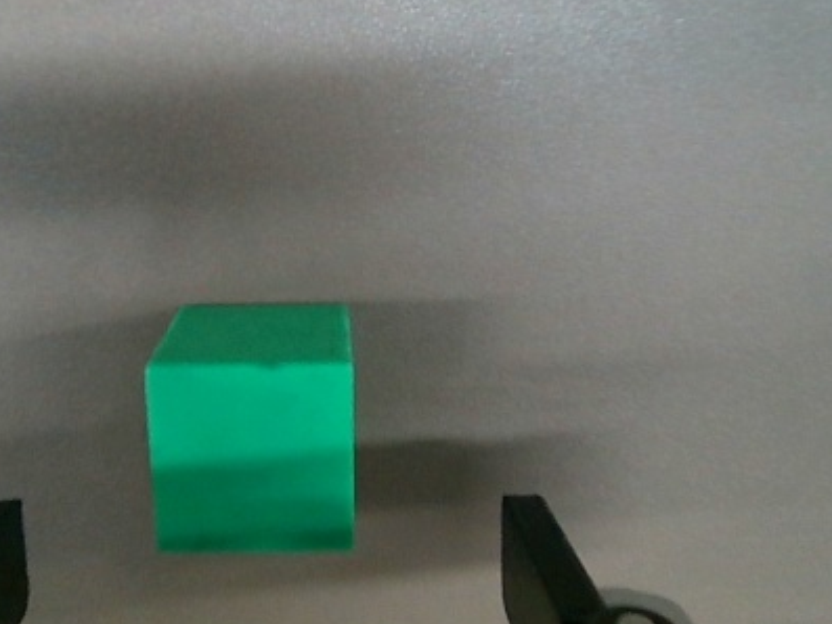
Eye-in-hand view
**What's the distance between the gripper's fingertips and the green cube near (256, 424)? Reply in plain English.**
Approximately 3.5 cm.

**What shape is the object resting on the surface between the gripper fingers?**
A cube

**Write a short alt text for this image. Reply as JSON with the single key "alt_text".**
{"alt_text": "A green block on a plain grey surface, with dark gripper fingers at the bottom of the view."}

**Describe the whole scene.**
A single green block sits on a smooth grey surface, with soft shadows falling across it and the area around it. Dark gripper fingers reach in from the bottom of the view on either side of the block. The rest of the surface looks empty.

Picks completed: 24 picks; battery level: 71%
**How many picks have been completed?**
24 picks have been completed.

